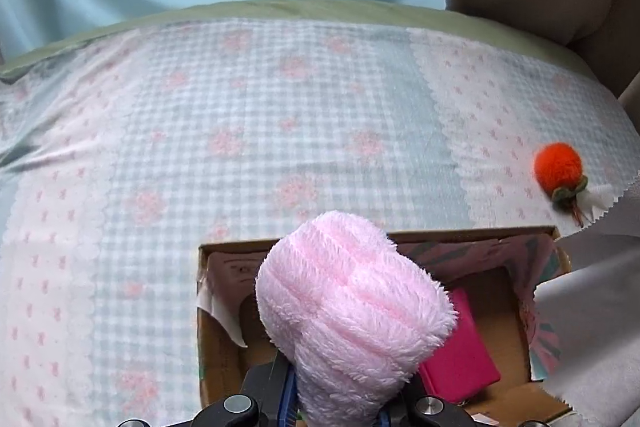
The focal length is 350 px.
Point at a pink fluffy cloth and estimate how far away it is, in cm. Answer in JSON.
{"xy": [351, 311], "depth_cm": 8.1}
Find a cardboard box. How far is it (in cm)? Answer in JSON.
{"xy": [513, 401], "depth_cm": 27.5}
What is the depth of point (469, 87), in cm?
48.2
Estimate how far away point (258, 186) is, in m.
0.376
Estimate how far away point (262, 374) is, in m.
0.093
